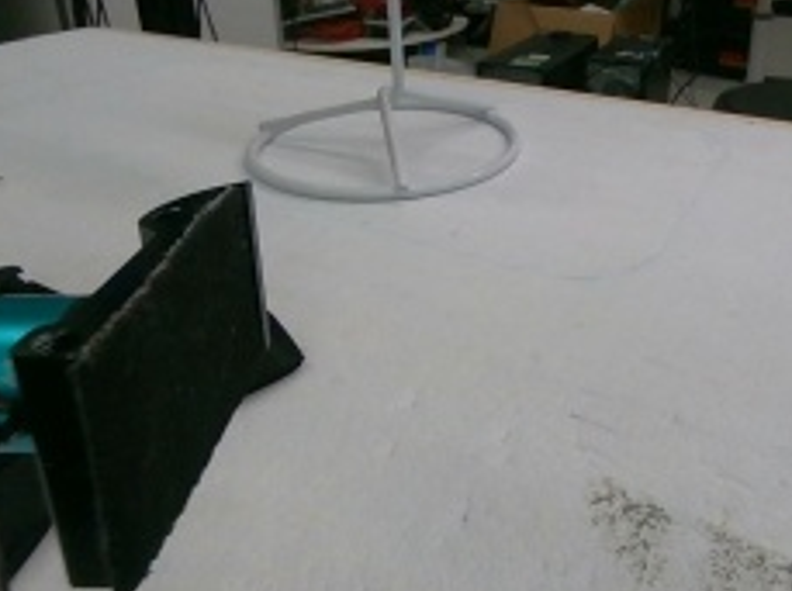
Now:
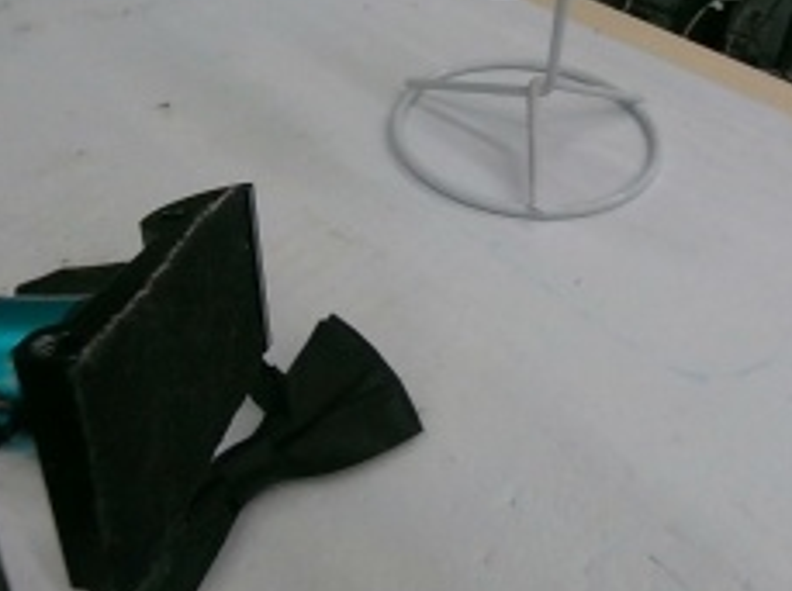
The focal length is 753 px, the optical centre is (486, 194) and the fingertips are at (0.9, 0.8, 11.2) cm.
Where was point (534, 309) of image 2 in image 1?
[413, 259]
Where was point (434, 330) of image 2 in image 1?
[309, 290]
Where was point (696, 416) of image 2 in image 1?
[594, 306]
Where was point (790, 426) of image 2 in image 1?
[689, 297]
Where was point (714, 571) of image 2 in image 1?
[640, 414]
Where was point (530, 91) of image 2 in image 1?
[382, 103]
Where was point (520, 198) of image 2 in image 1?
[386, 188]
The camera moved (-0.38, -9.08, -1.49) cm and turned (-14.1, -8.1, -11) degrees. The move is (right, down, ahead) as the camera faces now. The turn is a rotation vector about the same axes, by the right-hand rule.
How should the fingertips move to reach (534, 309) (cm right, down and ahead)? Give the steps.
Same point in image 1: (413, 259)
Lens distortion: small
With the camera's turn undone = (413, 259) rotated by (14.1, 8.1, 11) degrees = (526, 68)
Disparity in y = 68 - 309 = -241 px
Pixels from centre = 68 - 194 = -126 px
Depth = (focal length * move down - pixels from centre * move ahead) / disparity = (753 * (-9.08) - (-126) * (-1.49)) / (-241) = (-6837.24 - 187.74) / (-241) = -7024.98 / (-241) = 29.1 cm
Right of the camera = (x - centre x) * depth / focal length = (534 - 486) * 29.1 / 753 = 1.9 cm
Down from the camera = (y - centre y) * depth / focal length = (309 - 194) * 29.1 / 753 = 4.4 cm
Offset = (right, down, depth) - fingertips = (1.9, 4.4, 29.1) - (0.9, 0.8, 11.2) = (1.0, 3.6, 17.9) cm
Between the fingers? no
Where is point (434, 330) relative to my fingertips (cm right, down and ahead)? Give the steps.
Same point in image 1: (309, 290)
Lens distortion: small
With the camera's turn undone = (309, 290) rotated by (14.1, 8.1, 11) degrees = (421, 80)
Disparity in y = 80 - 330 = -250 px
Pixels from centre = 80 - 194 = -114 px
Depth = (focal length * move down - pixels from centre * move ahead) / disparity = (753 * (-9.08) - (-114) * (-1.49)) / (-250) = (-6837.24 - 169.86) / (-250) = -7007.1 / (-250) = 28.0 cm
Right of the camera = (x - centre x) * depth / focal length = (434 - 486) * 28.0 / 753 = -1.9 cm
Down from the camera = (y - centre y) * depth / focal length = (330 - 194) * 28.0 / 753 = 5.1 cm
Offset = (right, down, depth) - fingertips = (-1.9, 5.1, 28.0) - (0.9, 0.8, 11.2) = (-2.8, 4.3, 16.8) cm
Between the fingers? no
